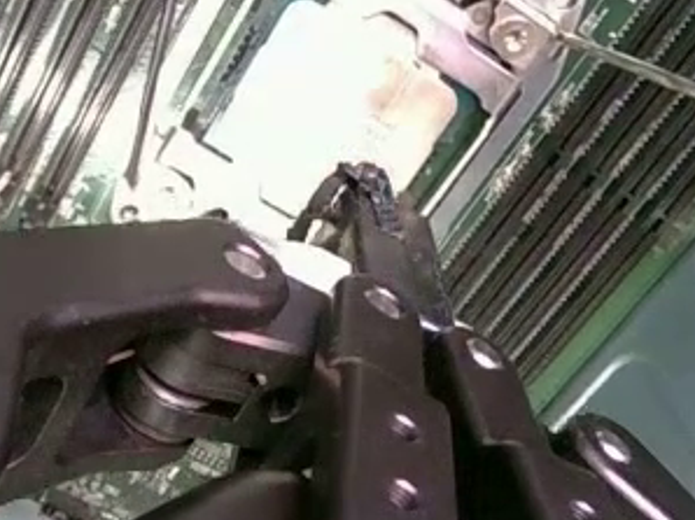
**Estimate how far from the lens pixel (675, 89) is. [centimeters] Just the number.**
20.7

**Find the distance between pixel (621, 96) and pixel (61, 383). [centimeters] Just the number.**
15.7

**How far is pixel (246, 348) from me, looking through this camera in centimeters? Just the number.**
11.1

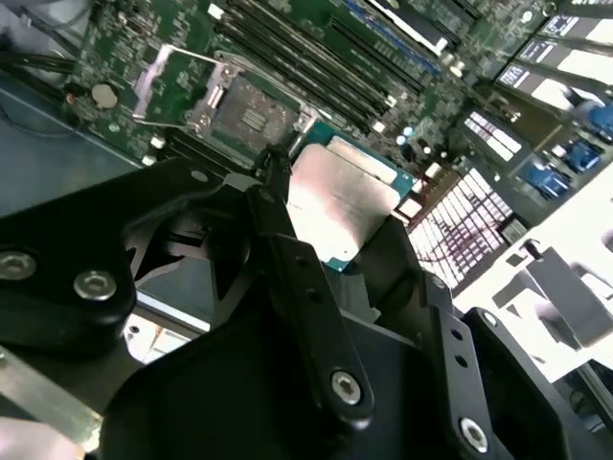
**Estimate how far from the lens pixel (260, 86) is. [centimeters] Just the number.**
30.8

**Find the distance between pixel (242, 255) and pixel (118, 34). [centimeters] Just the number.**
27.1

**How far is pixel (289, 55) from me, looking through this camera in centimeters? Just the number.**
29.4

